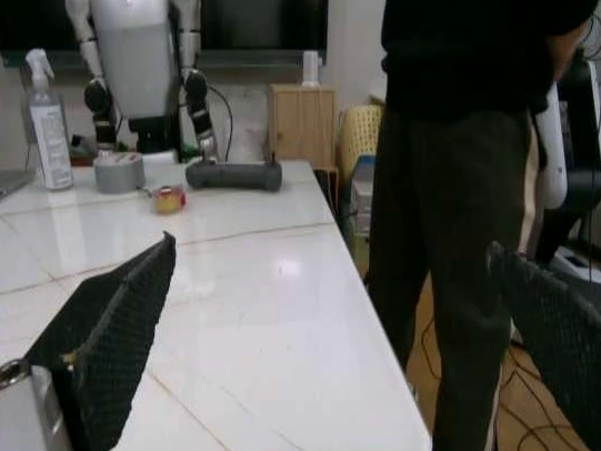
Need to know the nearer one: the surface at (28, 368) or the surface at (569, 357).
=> The surface at (28, 368)
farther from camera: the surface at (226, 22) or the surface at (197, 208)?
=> The surface at (226, 22)
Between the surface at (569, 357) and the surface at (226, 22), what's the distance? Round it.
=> 238 cm
